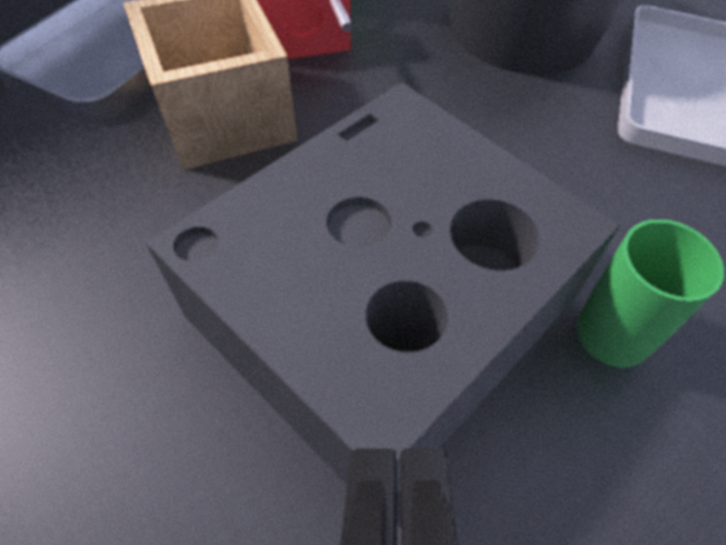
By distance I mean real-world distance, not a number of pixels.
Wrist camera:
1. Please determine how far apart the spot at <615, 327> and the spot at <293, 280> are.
~6.7 inches
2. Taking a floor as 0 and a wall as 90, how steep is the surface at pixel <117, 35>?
~0°
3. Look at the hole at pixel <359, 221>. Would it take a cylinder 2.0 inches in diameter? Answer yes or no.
no
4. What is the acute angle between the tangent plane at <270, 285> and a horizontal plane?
~0°
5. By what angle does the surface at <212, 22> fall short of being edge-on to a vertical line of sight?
~0°
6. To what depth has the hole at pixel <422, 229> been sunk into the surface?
~0.2 inches
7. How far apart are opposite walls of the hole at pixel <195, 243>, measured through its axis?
~0.8 inches
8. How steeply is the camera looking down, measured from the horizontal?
~56°
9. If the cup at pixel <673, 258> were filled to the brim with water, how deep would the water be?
~2.8 inches
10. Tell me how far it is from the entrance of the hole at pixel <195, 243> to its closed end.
~0.2 inches
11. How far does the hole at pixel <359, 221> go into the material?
~0.3 inches
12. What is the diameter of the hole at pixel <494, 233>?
~1.8 inches
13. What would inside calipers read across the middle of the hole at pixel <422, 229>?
~0.4 inches
